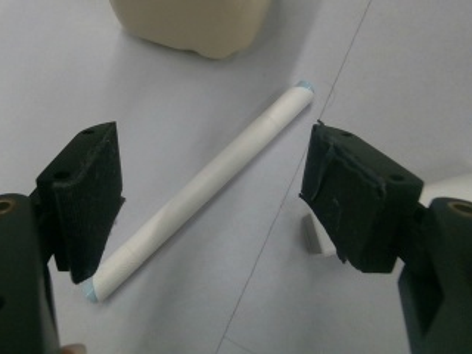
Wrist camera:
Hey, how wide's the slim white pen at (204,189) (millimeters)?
13 mm
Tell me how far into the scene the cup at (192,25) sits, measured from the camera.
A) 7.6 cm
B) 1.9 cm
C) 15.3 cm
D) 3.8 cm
C
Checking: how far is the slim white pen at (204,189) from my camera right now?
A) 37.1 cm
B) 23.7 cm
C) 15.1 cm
C
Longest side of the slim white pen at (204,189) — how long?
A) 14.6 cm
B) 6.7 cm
A
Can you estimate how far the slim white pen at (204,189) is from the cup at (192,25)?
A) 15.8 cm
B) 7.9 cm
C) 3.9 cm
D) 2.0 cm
B
